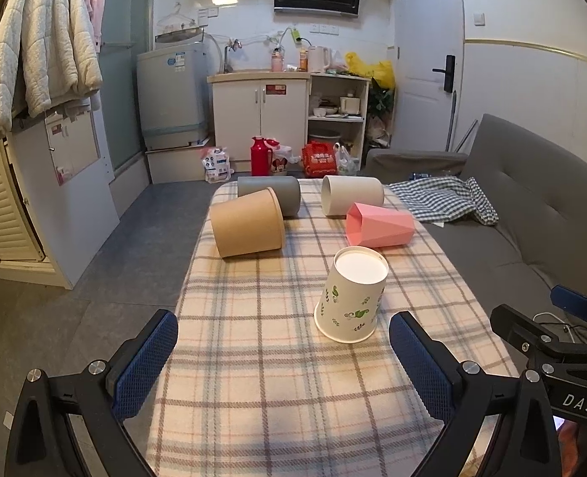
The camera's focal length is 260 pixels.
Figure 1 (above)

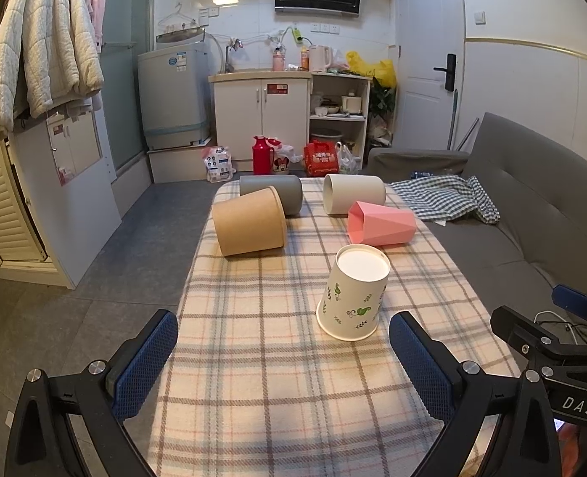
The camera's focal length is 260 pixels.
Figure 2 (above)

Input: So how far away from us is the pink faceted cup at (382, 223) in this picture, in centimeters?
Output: 35.4 cm from the camera.
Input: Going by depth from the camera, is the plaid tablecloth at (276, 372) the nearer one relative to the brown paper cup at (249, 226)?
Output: yes
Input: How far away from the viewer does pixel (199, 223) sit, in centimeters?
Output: 139.4 cm or so.
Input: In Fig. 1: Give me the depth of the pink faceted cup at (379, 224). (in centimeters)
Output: Around 35.4 cm.
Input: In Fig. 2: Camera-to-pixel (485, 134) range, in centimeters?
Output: Close to 91.1 cm.
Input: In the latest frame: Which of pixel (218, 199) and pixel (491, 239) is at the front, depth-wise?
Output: Looks like pixel (218, 199).
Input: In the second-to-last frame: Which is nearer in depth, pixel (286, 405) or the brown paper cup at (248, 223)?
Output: Looks like pixel (286, 405).
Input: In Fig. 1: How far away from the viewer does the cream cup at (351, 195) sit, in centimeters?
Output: I'd say 42.2 cm.
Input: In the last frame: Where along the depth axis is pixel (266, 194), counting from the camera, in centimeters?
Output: It's 33.5 cm away.
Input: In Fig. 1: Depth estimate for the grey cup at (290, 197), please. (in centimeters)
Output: Around 41.7 cm.
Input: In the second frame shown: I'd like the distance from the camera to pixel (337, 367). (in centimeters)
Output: 22.7 cm from the camera.
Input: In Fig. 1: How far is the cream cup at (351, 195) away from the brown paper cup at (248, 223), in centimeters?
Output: Just about 19.1 cm.
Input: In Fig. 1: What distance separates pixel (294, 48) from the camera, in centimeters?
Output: 180.4 cm.
